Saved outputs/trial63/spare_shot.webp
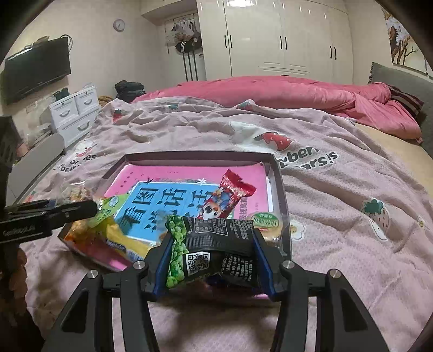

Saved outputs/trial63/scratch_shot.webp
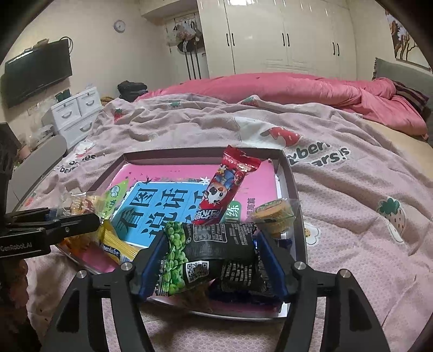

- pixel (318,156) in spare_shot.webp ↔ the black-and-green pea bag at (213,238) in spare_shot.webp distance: 25.1 centimetres
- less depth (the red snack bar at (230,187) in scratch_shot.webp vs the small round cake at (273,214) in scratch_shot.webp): the small round cake
